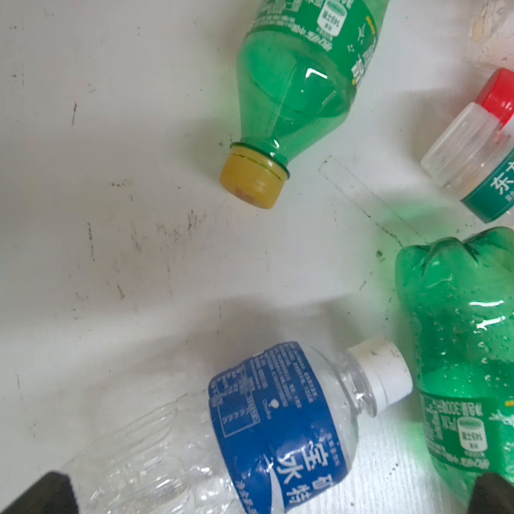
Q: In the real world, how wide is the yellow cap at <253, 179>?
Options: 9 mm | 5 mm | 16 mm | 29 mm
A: 29 mm
